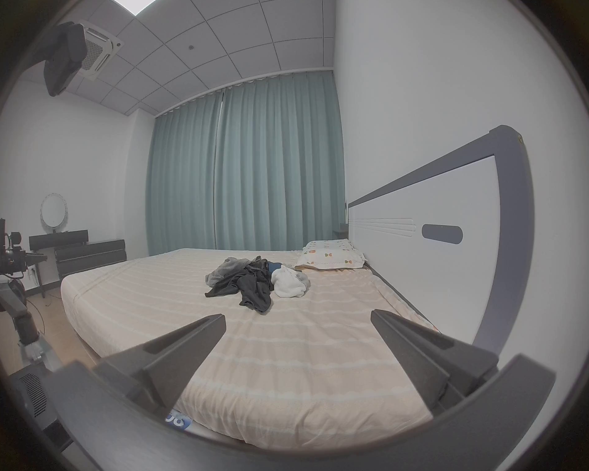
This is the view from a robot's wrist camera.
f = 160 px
Question: camera to pixel x=329, y=223 longer than camera to pixel x=357, y=258?
Answer: yes

Question: Is the camera more than 500 centimetres away from pixel x=168, y=165?
Answer: no

Question: In terms of depth, which comes first from the camera: pixel x=225, y=228 or pixel x=404, y=126?
Answer: pixel x=404, y=126

Question: Which is closest to the camera between pixel x=205, y=164 and pixel x=347, y=194?
Answer: pixel x=347, y=194

Question: How much is the distance from pixel x=168, y=165 to pixel x=329, y=223? Round it. Don't use digits.
Answer: two hundred seventy-three centimetres

